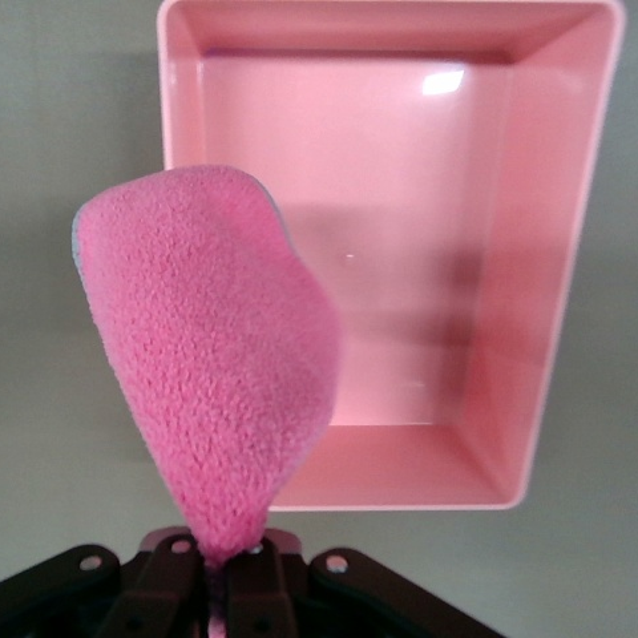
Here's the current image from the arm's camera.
Suppose a camera move to centre the bin at (556, 266) is too small. Which side of centre will the bin at (556, 266) still be on, left or right? Return JSON.
Answer:
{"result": "right"}
Which border of the frame, right or left, lies nearest the cloth at (217, 386)? Return JSON.
Answer:
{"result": "left"}
If the robot shifts sideways to the camera's right, does it go toward or away from the bin at (556, 266)? Return JSON.
Answer:
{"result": "toward"}
